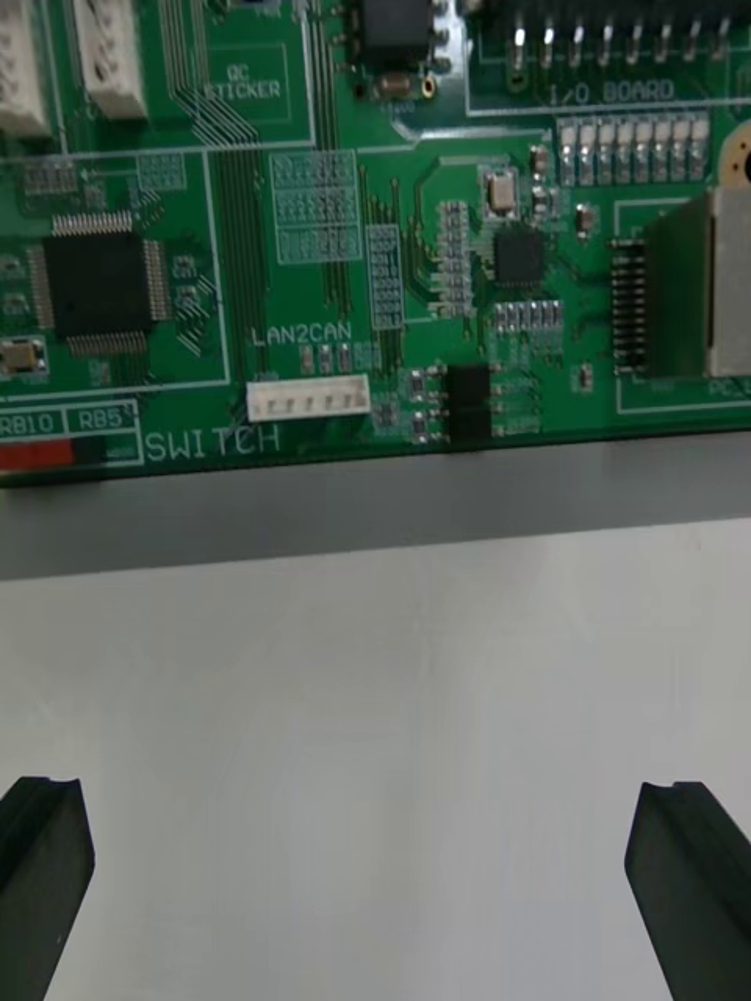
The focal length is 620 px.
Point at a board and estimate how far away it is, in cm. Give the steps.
Pixel: (304, 238)
Endpoints: (375, 44), (375, 457)
Apparent size = 457 - 44 = 413 px
Real size ≈ 4.0 cm
Distance from the camera = focal length × real size / apparent size = 620 × 4.0 / 413 = 6.0 cm
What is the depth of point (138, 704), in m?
0.222
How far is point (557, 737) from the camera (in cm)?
23.2
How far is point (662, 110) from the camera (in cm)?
6.2
